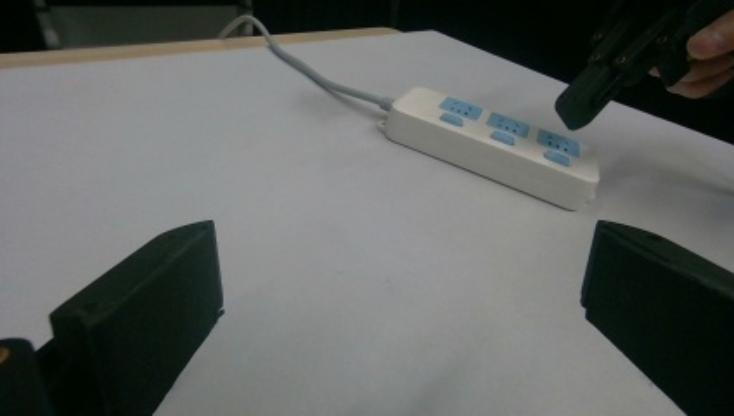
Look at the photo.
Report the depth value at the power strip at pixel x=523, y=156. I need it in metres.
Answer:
0.276
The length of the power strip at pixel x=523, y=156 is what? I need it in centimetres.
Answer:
16.2
